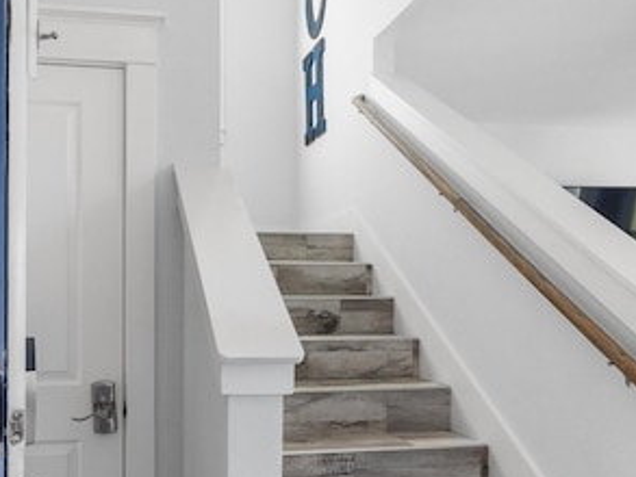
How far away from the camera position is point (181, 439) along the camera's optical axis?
7.81ft

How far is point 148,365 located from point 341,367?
3.15ft

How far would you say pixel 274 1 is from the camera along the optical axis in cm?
517

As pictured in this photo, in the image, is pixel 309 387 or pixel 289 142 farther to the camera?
pixel 289 142

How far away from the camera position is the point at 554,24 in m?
3.81

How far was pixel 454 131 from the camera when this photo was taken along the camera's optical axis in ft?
9.56

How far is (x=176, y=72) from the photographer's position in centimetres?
250

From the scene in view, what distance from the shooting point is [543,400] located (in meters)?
2.37

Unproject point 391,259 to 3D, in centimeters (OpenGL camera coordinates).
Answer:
(34, -11, -352)

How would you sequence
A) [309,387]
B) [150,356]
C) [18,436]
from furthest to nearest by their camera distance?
[309,387]
[150,356]
[18,436]

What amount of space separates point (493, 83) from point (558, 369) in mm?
2826

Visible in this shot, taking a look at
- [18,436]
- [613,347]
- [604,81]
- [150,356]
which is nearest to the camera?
[18,436]

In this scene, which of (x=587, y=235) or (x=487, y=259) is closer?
(x=587, y=235)

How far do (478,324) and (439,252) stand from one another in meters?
0.40

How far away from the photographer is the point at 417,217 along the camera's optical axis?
3256 mm

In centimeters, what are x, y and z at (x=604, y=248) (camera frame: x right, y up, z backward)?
(78, -4, -210)

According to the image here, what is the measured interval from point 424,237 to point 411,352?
499 millimetres

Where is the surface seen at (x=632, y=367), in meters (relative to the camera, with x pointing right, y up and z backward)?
(0.76, -0.33, -1.86)

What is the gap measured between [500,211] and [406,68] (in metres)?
2.03

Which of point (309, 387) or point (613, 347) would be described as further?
point (309, 387)

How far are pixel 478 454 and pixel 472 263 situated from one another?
701 millimetres

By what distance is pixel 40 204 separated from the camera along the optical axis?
2324mm

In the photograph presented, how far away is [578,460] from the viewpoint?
221 centimetres
